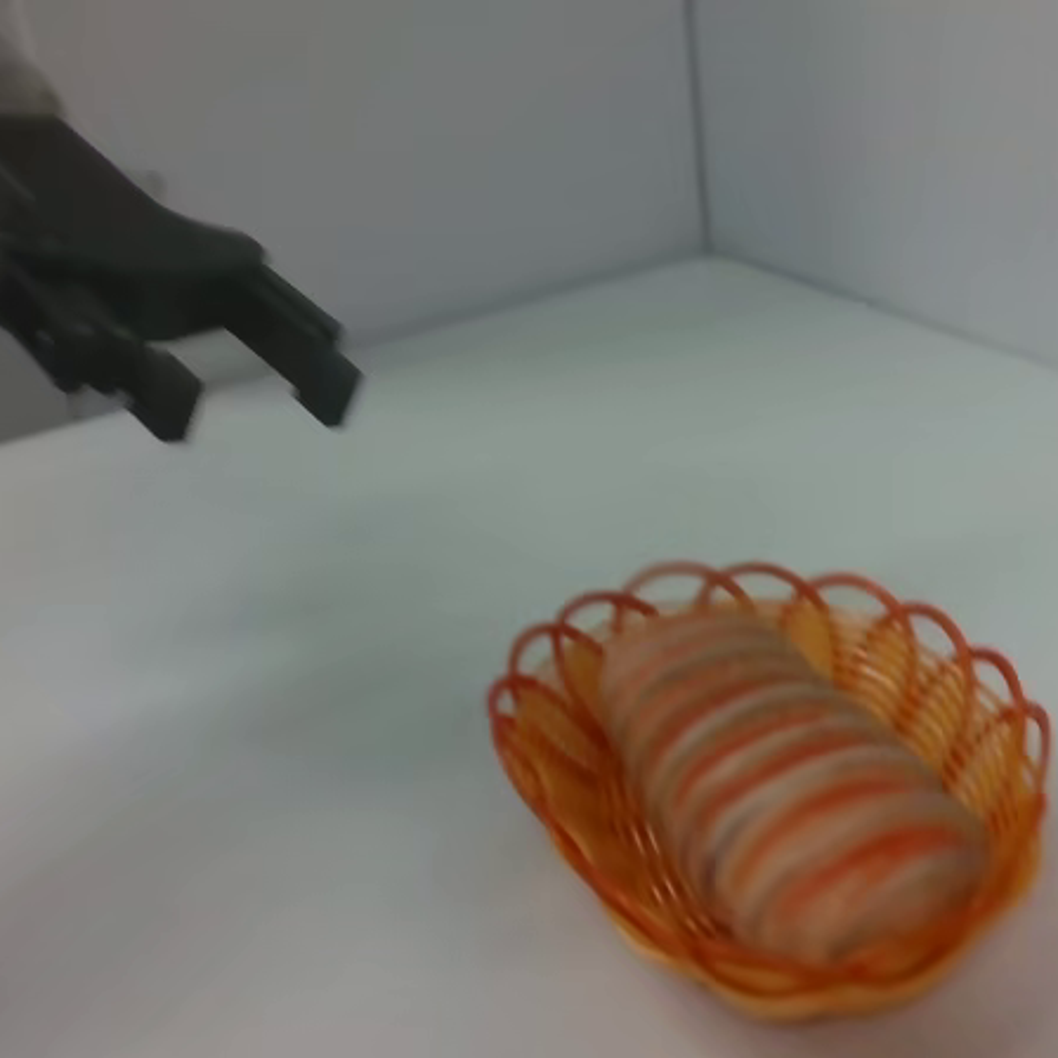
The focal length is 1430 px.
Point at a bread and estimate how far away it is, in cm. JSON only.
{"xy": [797, 813], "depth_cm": 31.8}
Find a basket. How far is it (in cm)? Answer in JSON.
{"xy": [898, 655], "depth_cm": 41.3}
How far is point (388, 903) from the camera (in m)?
0.40
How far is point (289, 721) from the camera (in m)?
0.50
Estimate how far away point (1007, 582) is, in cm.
51.1
